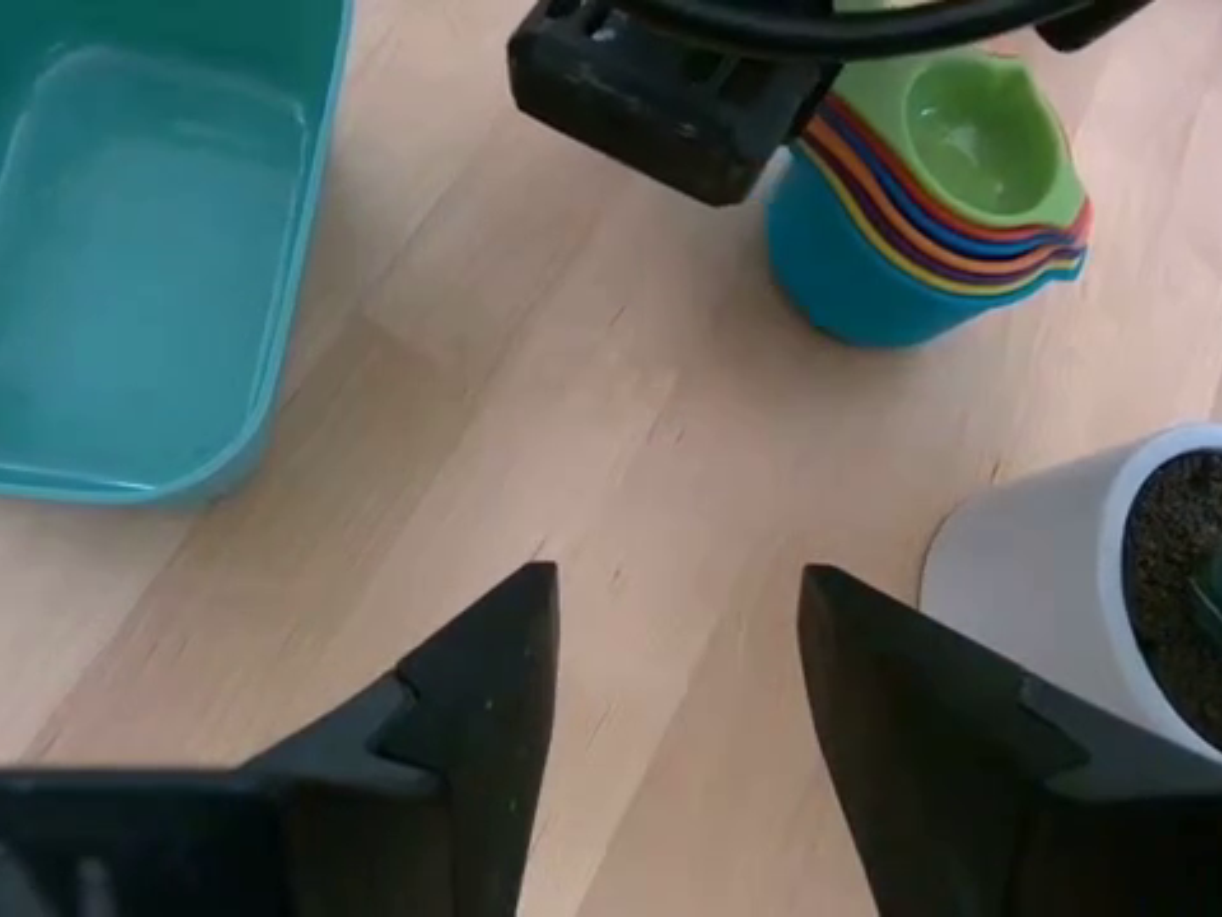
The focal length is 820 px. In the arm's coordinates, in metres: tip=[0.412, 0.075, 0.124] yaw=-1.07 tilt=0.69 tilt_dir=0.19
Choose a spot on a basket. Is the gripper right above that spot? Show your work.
Basket: pixel (72, 255)
Going straight down, the gripper lands at: (524, 655)
Gap right in the picture ≈ -0.130 m
Gap up in the picture ≈ 0.104 m
Picture right, in the arm's axes = (cos(yaw), sin(yaw)) = (cos(-1.07), sin(-1.07)) = (0.480, -0.877)
Picture up, in the arm's axes = (-sin(yaw), cos(yaw)) = (0.877, 0.480)
Move = gap right × picture right + gap up × picture up = -0.130 × (0.480, -0.877) + 0.104 × (0.877, 0.480) = (0.029, 0.164) m
New position = tip + move = (0.412, 0.075) + (0.029, 0.164) = (0.441, 0.239) m
Length of the move = √(0.029² + 0.164²) = 0.167 m
Lined up (within 0.02 m)? 0.167 ≥ 0.02, so no
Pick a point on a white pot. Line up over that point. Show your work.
White pot: pixel (1179, 599)
Going straight down, the gripper lands at: (524, 655)
Gap right in the picture ≈ 0.159 m
Gap up in the picture ≈ 0.011 m
Picture right, in the arm's axes = (cos(yaw), sin(yaw)) = (cos(-1.07), sin(-1.07)) = (0.480, -0.877)
Picture up, in the arm's axes = (-sin(yaw), cos(yaw)) = (0.877, 0.480)
Move = gap right × picture right + gap up × picture up = 0.159 × (0.480, -0.877) + 0.011 × (0.877, 0.480) = (0.086, -0.134) m
New position = tip + move = (0.412, 0.075) + (0.086, -0.134) = (0.498, -0.059) m
Length of the move = √(0.086² + (-0.134)²) = 0.159 m
Lined up to begin with (within 0.02 m)? 0.159 ≥ 0.02, so no
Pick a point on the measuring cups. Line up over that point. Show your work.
Measuring cups: pixel (930, 187)
Going straight down, the gripper lands at: (524, 655)
Gap right in the picture ≈ 0.097 m
Gap up in the picture ≈ 0.121 m
Picture right, in the arm's axes = (cos(yaw), sin(yaw)) = (cos(-1.07), sin(-1.07)) = (0.480, -0.877)
Picture up, in the arm's axes = (-sin(yaw), cos(yaw)) = (0.877, 0.480)
Move = gap right × picture right + gap up × picture up = 0.097 × (0.480, -0.877) + 0.121 × (0.877, 0.480) = (0.153, -0.027) m
New position = tip + move = (0.412, 0.075) + (0.153, -0.027) = (0.565, 0.048) m
Length of the move = √(0.153² + (-0.027)²) = 0.155 m
Lined up to begin with (within 0.02 m)? 0.155 ≥ 0.02, so no
